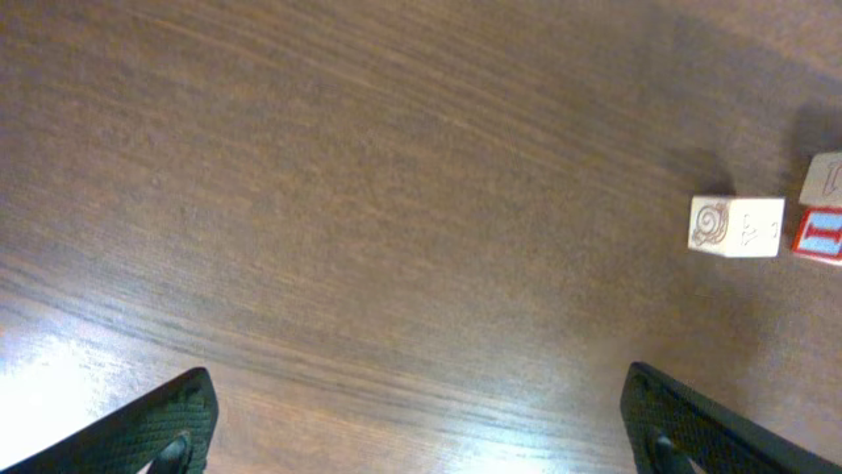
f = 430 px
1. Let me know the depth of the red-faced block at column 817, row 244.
0.243 m
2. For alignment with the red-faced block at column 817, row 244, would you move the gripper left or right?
right
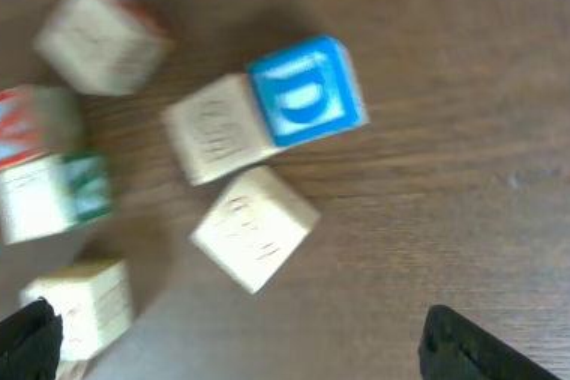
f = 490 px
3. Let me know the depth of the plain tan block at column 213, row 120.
0.171 m
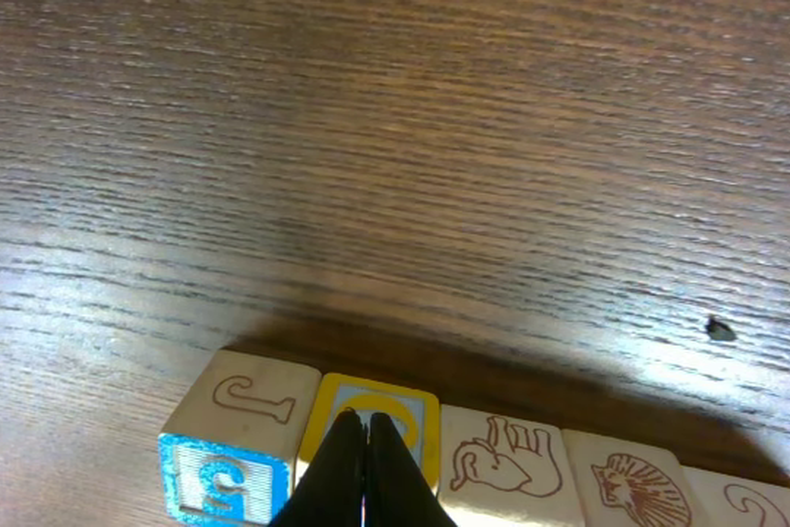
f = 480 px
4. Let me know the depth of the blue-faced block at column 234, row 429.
0.102 m
